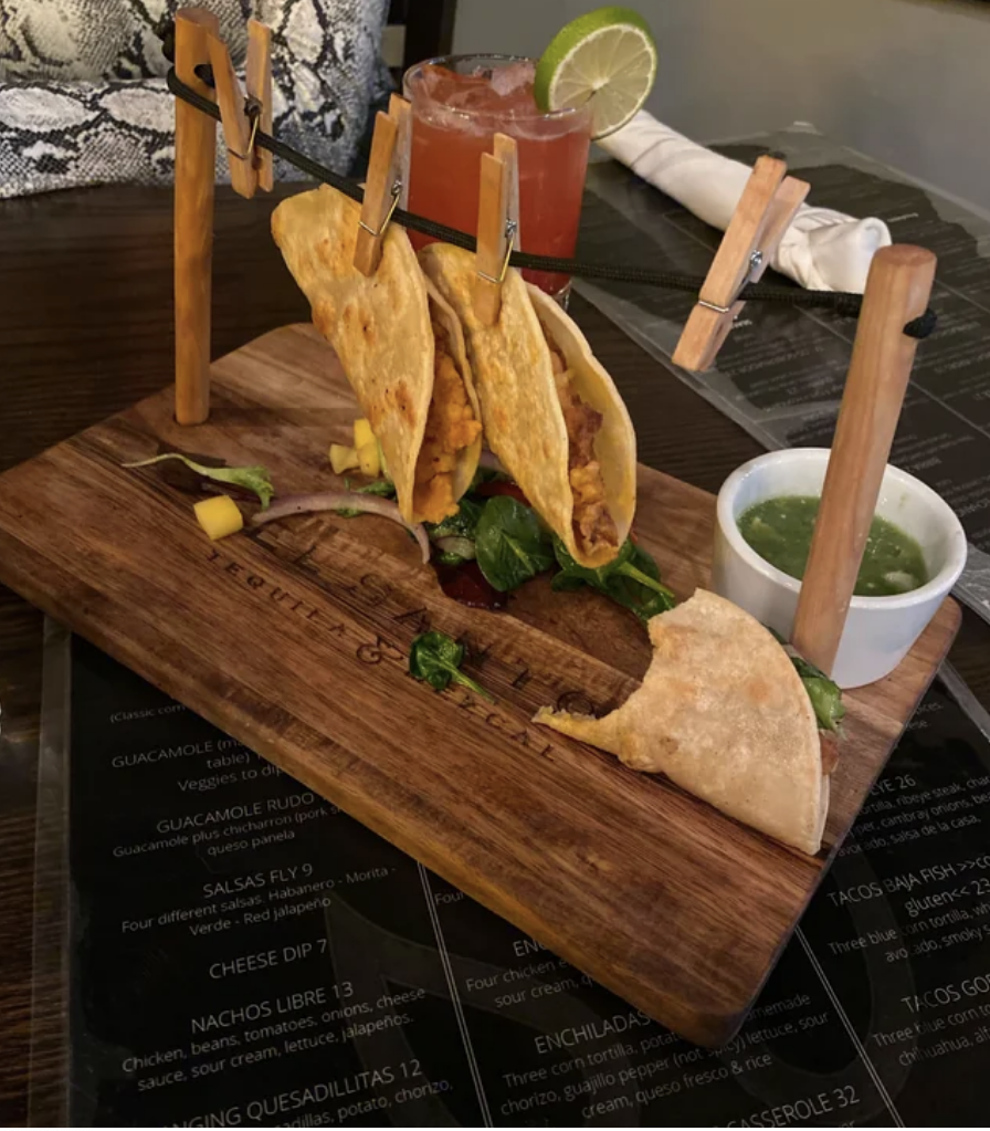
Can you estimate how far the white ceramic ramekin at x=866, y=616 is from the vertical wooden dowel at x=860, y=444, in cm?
approximately 7.4cm
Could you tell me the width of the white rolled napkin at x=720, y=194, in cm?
approximately 3.7cm
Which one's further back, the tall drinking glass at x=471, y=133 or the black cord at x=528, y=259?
the tall drinking glass
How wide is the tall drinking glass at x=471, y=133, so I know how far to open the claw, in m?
approximately 0.095m
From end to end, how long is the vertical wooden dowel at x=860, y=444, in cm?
approximately 13.4cm
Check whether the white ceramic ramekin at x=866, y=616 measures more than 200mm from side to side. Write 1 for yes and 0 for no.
0
